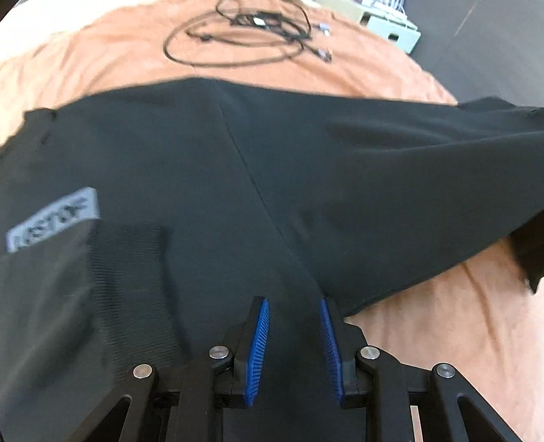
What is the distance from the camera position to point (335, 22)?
40.4 centimetres

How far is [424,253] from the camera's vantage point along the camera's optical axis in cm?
13.9

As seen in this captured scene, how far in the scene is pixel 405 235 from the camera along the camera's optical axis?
0.14 meters

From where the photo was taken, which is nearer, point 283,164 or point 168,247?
point 168,247

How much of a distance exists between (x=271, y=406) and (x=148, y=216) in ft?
0.46

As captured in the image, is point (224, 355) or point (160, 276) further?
point (160, 276)

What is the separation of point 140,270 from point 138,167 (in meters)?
0.08

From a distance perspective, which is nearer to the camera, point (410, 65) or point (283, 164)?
point (283, 164)

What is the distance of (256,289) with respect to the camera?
0.463 ft

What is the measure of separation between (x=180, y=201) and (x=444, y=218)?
176mm

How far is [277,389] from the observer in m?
0.12

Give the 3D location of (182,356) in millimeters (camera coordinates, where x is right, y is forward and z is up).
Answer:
(-49, 115, -71)

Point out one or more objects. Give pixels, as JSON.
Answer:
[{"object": "orange bedspread", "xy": [95, 46]}]

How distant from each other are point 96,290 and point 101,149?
12.4cm

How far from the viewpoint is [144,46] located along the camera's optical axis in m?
0.26

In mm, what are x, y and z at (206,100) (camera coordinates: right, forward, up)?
(-61, 209, 110)

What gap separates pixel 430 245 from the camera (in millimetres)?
138

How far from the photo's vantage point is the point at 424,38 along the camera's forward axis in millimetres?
849
